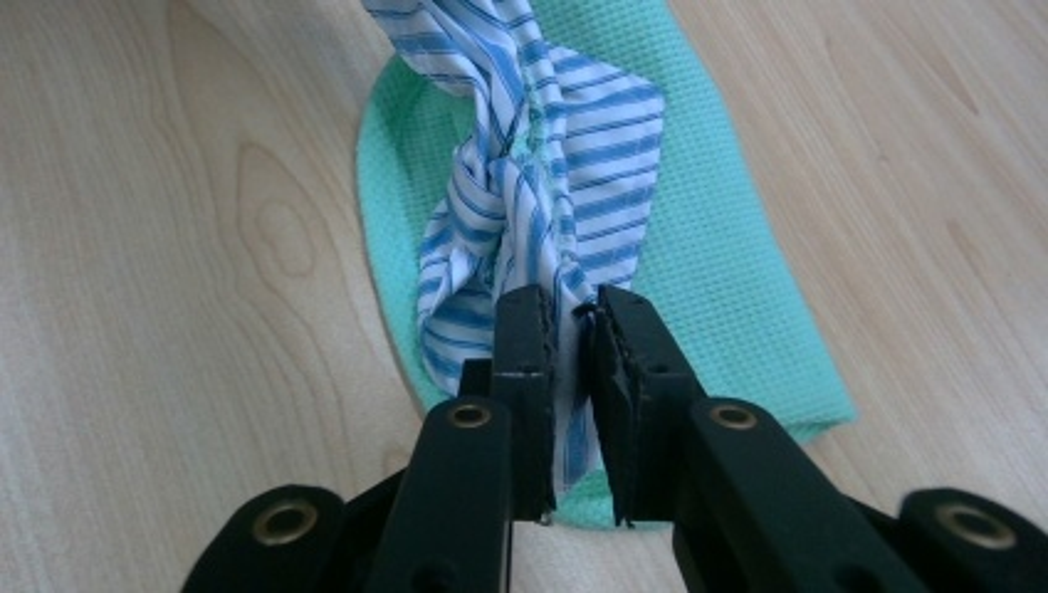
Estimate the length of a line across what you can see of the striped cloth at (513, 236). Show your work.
Actual span ≈ 6.6 cm
Endpoints: (420, 252), (647, 215)
Span in pixels = sqrt((647 - 420)^2 + (252 - 215)^2) = 230 px
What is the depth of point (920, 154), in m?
0.214
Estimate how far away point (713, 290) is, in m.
0.155
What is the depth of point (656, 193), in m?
0.158
